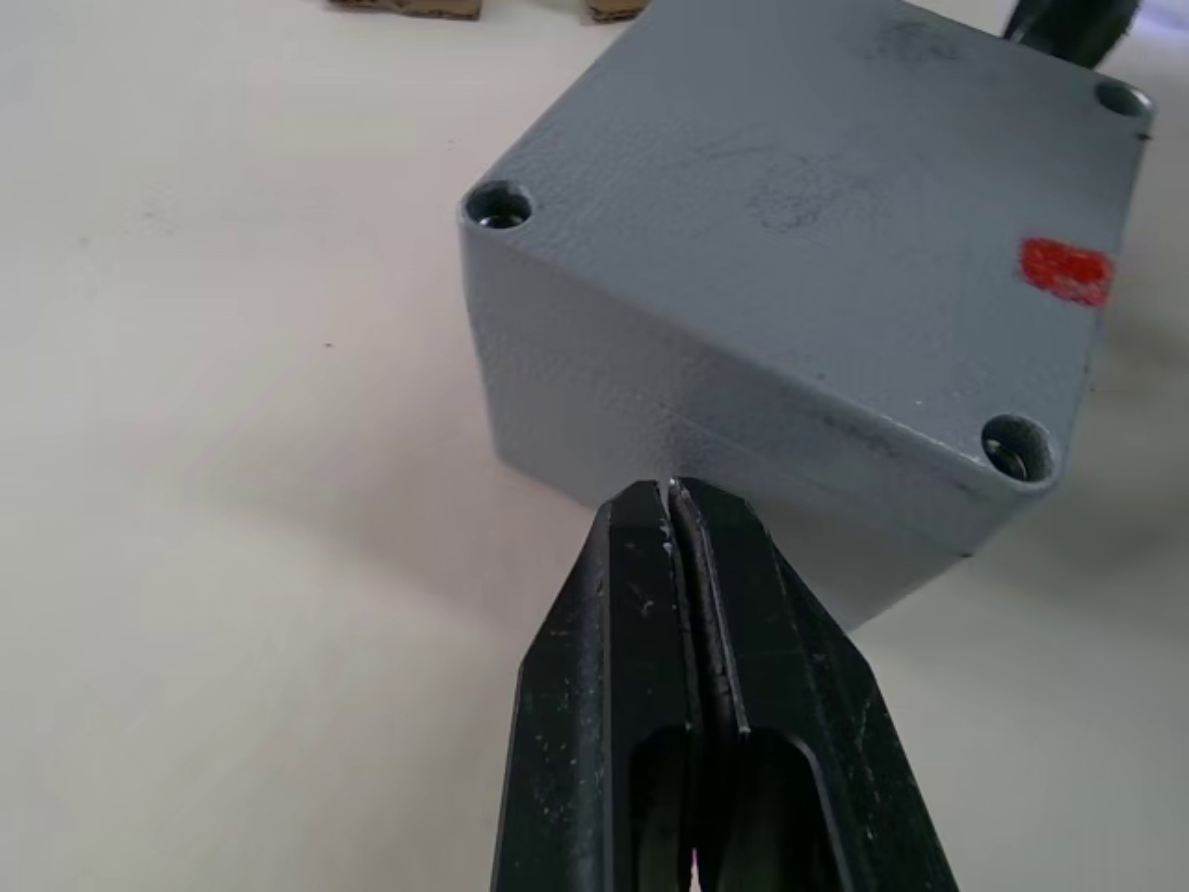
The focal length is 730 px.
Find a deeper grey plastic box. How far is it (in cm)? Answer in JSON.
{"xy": [745, 274], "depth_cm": 7.9}
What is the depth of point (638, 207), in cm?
8.3
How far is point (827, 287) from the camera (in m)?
0.081
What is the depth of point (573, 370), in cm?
9.0
